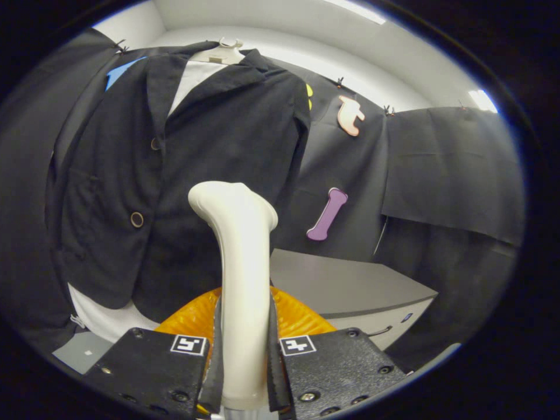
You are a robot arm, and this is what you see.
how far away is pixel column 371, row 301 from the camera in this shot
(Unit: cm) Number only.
29.2
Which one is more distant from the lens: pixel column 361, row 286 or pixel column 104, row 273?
pixel column 361, row 286
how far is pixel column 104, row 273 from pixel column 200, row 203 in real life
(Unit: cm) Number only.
23.3
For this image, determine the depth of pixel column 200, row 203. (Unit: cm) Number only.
14.3
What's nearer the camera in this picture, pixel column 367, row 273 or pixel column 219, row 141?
pixel column 219, row 141
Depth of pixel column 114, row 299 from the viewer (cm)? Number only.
17.1
